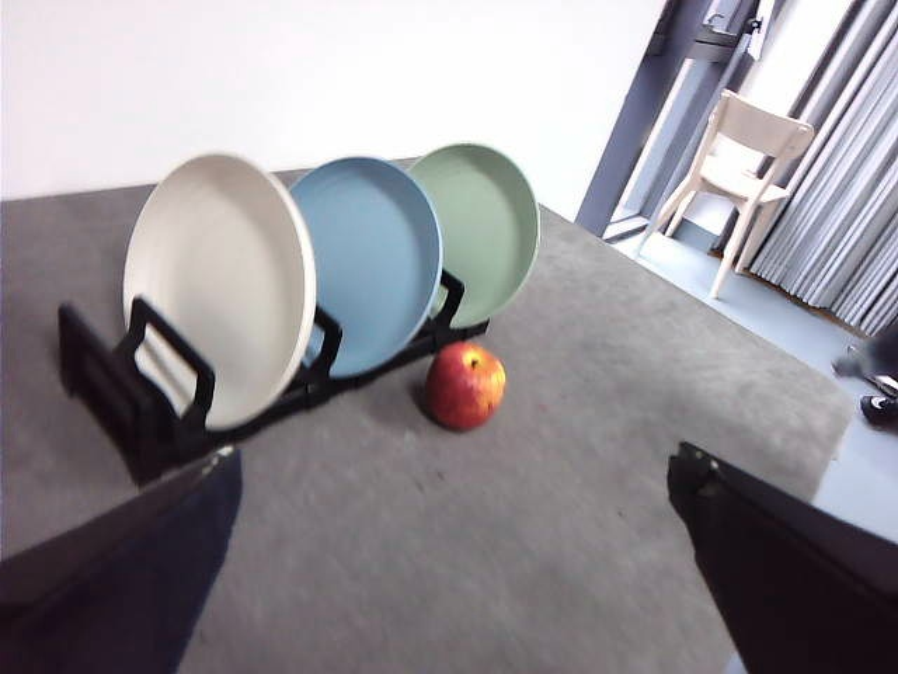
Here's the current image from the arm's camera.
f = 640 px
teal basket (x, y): teal basket not found
